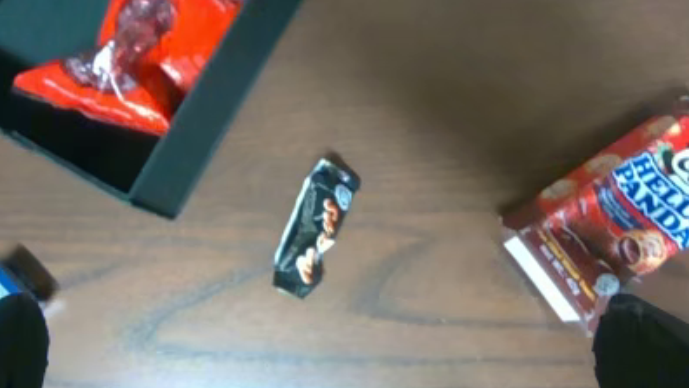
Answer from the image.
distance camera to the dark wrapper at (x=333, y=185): 0.347 metres.
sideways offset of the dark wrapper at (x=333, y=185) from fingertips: Right: 0.008 metres.
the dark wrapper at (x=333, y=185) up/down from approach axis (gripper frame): Down: 0.102 metres.
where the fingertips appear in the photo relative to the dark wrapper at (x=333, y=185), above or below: Below.
